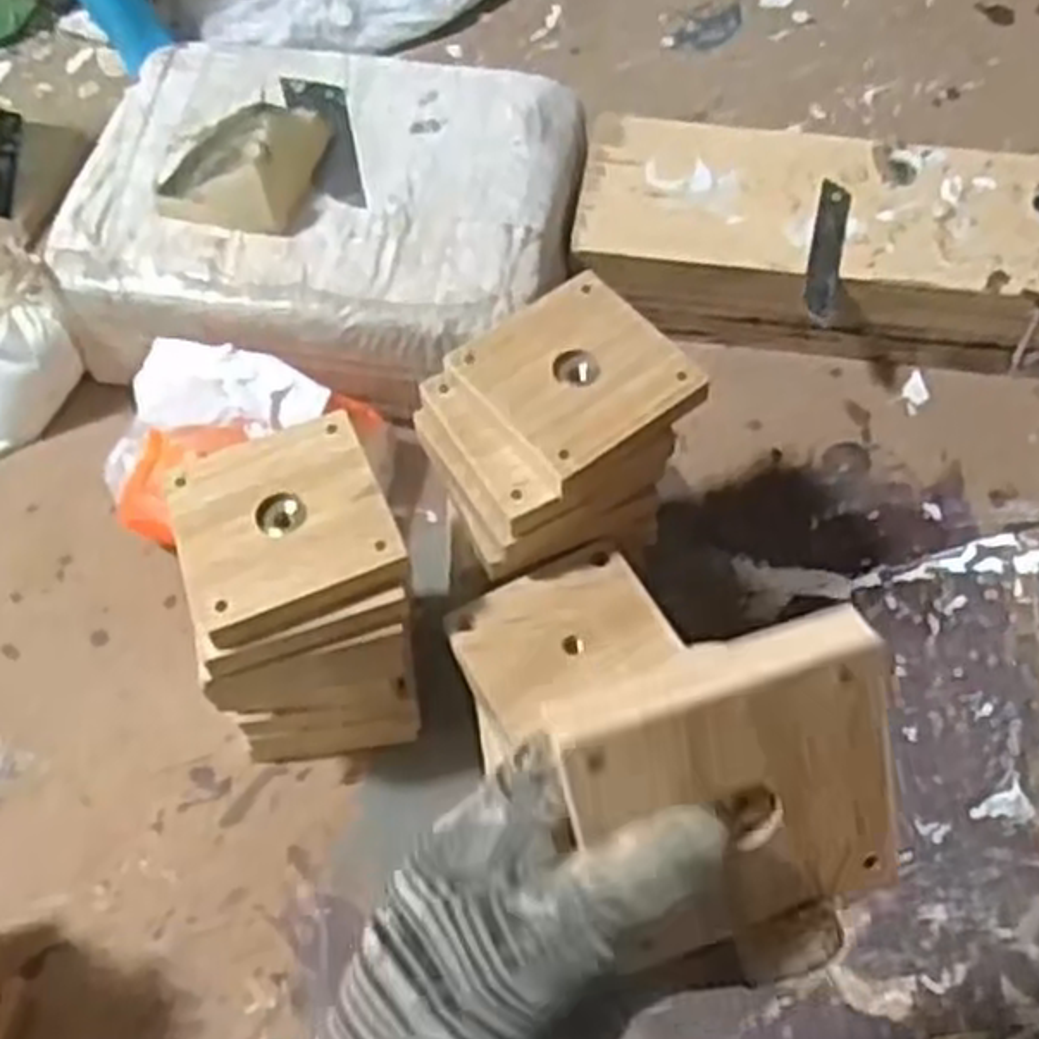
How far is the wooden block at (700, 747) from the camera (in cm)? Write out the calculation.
Edge pixels: (562, 794), (892, 681)
Real size ~ 8.8 cm
Size in the image = sqrt((892 - 562)**2 + (794 - 681)**2) = 349 px
Focal length ~ 1230 px
Depth = focal length * real size / size in the image = 1230 * 8.8 / 349 = 31.0 cm
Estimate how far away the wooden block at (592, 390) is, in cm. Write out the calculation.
Edge pixels: (444, 362), (706, 393)
Real size ~ 11.3 cm
Size in the image = sqrt((706 - 444)**2 + (393 - 362)**2) = 264 px
Depth = focal length * real size / size in the image = 1230 * 11.3 / 264 = 52.6 cm
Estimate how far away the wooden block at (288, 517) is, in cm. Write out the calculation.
Edge pixels: (179, 568), (383, 489)
Real size ~ 8.8 cm
Size in the image = sqrt((383 - 179)**2 + (568 - 489)**2) = 219 px
Depth = focal length * real size / size in the image = 1230 * 8.8 / 219 = 49.4 cm
